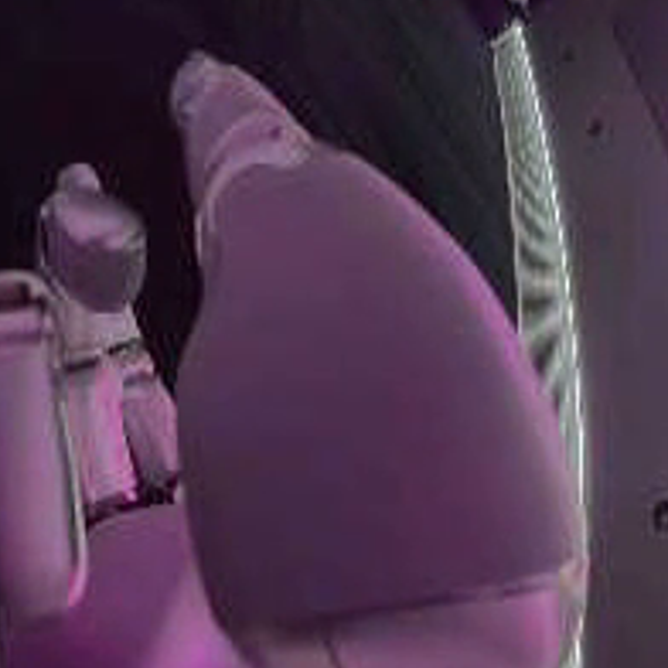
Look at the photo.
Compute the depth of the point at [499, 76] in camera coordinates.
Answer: 8.7ft
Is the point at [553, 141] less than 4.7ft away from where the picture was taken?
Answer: No
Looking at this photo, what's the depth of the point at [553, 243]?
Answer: 6.8ft
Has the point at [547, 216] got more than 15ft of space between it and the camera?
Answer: No
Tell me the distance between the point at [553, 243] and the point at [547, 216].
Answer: 0.5ft
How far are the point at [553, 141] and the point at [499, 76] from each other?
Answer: 2.1ft
